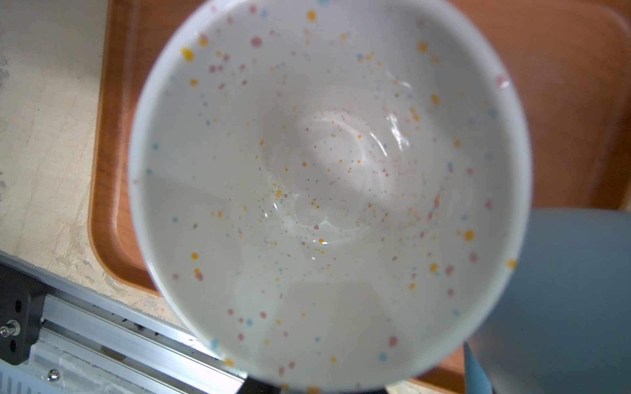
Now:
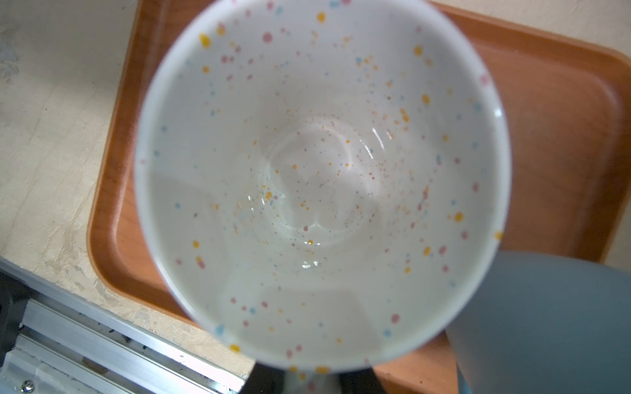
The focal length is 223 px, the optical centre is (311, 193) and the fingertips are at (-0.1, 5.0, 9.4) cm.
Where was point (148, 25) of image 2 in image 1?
[123, 10]
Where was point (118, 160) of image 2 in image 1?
[110, 153]
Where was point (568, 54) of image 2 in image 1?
out of view
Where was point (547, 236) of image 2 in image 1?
[560, 192]
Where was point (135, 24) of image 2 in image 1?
[109, 11]
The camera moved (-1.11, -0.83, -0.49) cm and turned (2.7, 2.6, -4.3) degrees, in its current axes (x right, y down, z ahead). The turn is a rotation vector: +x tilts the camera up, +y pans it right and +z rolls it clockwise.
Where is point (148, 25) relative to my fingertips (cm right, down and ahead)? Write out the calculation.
In image 1: (123, 10)
Lens distortion: small, but non-square pixels can throw off triangulation
Estimated depth: about 14.9 cm
Right of the camera: about -11.0 cm
Down from the camera: about -10.6 cm
Offset = (right, down, depth) - fingertips = (-11.0, -10.6, 14.9) - (-0.1, 5.0, 9.4) = (-10.9, -15.6, 5.5) cm
Would closing now pinch that exact spot? no
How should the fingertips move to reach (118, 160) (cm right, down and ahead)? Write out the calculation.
In image 1: (110, 153)
Lens distortion: small
Corrected for the turn = (110, 153) rotated by (-2.7, -2.6, 4.3) degrees = (96, 146)
Disparity in x = 96 - 118 = -22 px
Pixels from centre = 96 - 311 = -215 px
Depth = (focal length * move right - pixels from centre * move ahead) / disparity = (223 * (-1.11) - (-215) * (-0.49)) / (-22) = (-247.53 - 105.35) / (-22) = -352.88 / (-22) = 16.0 cm
Right of the camera = (x - centre x) * depth / focal length = (118 - 311) * 16.0 / 223 = -13.8 cm
Down from the camera = (y - centre y) * depth / focal length = (160 - 193) * 16.0 / 223 = -2.4 cm
Offset = (right, down, depth) - fingertips = (-13.8, -2.4, 16.0) - (-0.1, 5.0, 9.4) = (-13.7, -7.4, 6.6) cm
Would closing now pinch that exact spot? no
